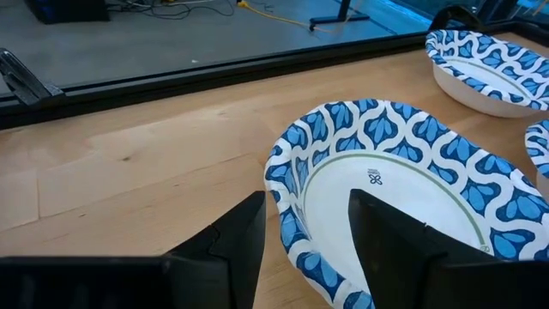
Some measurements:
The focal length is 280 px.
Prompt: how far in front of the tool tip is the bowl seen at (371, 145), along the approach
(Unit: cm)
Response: Around 13.5 centimetres

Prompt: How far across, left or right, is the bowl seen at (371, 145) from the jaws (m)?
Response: Right by 0.071 metres

